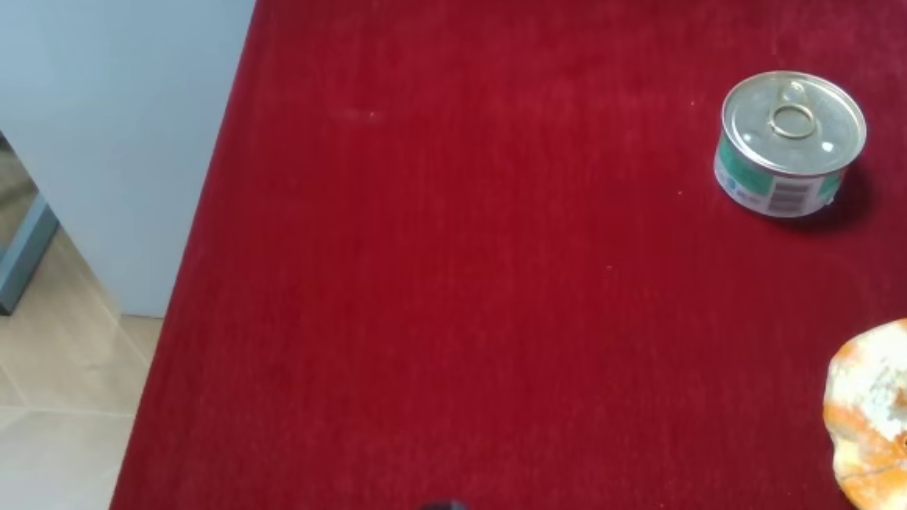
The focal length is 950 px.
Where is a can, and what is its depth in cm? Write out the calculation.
Location: (790, 146)
Edge pixels: (775, 218), (804, 74)
Apparent span = sqrt((804 - 775)^2 + (218 - 74)^2) = 147 px
Real span ≈ 7.1 cm
Distance = focal length * real span / apparent span = 950 * 7.1 / 147 = 45.9 cm
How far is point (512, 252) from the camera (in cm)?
43.9
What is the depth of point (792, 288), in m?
0.43
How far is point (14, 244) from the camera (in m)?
1.38
